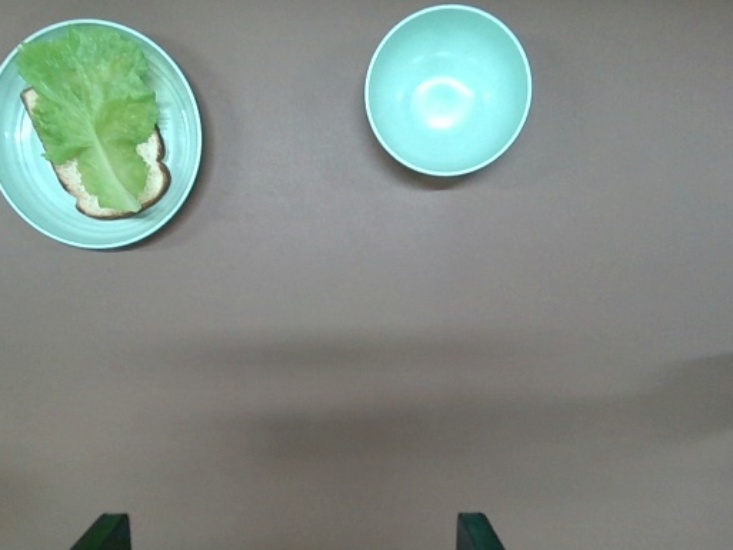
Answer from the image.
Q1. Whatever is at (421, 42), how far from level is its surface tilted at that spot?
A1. 48°

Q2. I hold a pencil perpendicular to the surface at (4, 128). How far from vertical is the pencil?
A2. 23°

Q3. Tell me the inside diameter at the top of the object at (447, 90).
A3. 13 centimeters

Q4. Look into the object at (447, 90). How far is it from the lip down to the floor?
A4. 4 centimeters

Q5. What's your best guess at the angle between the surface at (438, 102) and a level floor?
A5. 5°

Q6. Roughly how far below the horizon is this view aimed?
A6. 86°

